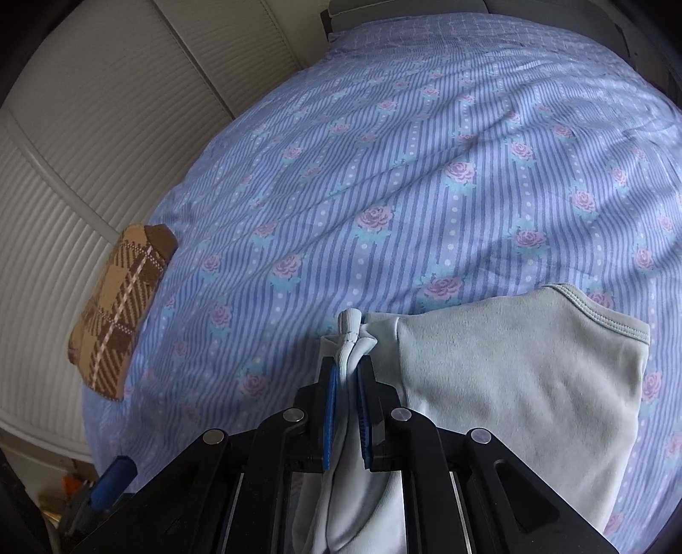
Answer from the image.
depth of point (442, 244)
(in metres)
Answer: It's about 0.148 metres away.
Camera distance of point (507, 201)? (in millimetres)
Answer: Looks like 141 millimetres.
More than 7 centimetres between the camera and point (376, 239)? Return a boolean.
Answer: true
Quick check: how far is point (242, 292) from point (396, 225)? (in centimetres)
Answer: Best guess: 12.5 centimetres.
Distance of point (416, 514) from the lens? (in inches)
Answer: The camera is 1.6 inches from point (416, 514).
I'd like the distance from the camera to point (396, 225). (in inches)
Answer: It's about 6.3 inches away.
